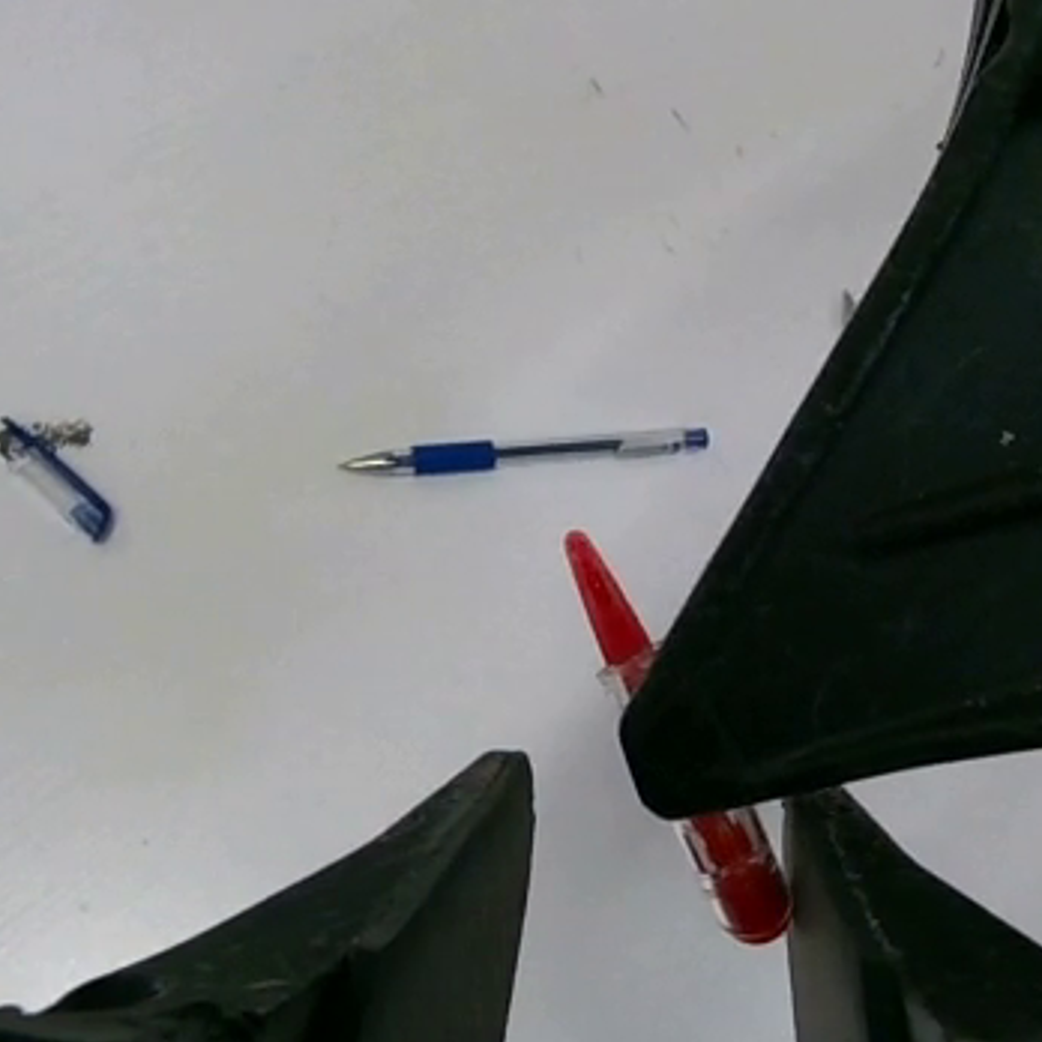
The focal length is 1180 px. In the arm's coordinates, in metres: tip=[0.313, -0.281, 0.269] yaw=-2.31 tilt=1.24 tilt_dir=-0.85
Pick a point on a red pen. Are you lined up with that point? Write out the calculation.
Red pen: pixel (729, 845)
Where the gripper would land if lowered straight down: (649, 785)
Error right in the image ≈ 0.006 m
Error up in the image ≈ -0.009 m
Image right, in the arm's axes = (cos(yaw), sin(yaw)) = (cos(-2.31), sin(-2.31)) = (-0.674, -0.739)
Image up, in the arm's axes = (-sin(yaw), cos(yaw)) = (0.739, -0.674)
Move = error right × image right + error up × image up = 0.006 × (-0.674, -0.739) + (-0.009) × (0.739, -0.674) = (-0.011, 0.002) m
New position = tip + move = (0.313, -0.281) + (-0.011, 0.002) = (0.302, -0.279) m
Distance to move = √((-0.011)² + 0.002²) = 0.011 m
Lined up (within 0.02 m)? 0.011 < 0.02, so yes
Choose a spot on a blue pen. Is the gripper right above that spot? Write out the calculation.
Blue pen: pixel (468, 456)
Where the gripper would land if lowered straight down: (649, 785)
Error right in the image ≈ -0.001 m
Error up in the image ≈ 0.173 m
Image right, in the arm's axes = (cos(yaw), sin(yaw)) = (cos(-2.31), sin(-2.31)) = (-0.674, -0.739)
Image up, in the arm's axes = (-sin(yaw), cos(yaw)) = (0.739, -0.674)
Move = error right × image right + error up × image up = -0.001 × (-0.674, -0.739) + 0.173 × (0.739, -0.674) = (0.129, -0.116) m
New position = tip + move = (0.313, -0.281) + (0.129, -0.116) = (0.442, -0.397) m
Distance to move = √(0.129² + (-0.116)²) = 0.173 m
Lined up (within 0.02 m)? 0.173 ≥ 0.02, so no
